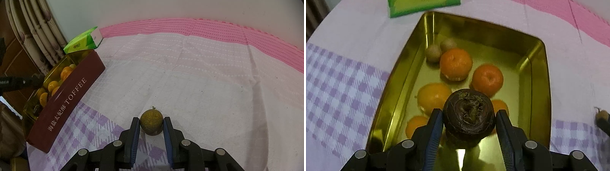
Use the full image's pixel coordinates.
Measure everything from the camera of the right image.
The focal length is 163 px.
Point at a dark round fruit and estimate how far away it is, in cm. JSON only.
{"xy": [467, 115], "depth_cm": 11.0}
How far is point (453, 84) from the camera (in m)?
0.215
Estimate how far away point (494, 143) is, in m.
0.185
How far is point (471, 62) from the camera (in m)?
0.208
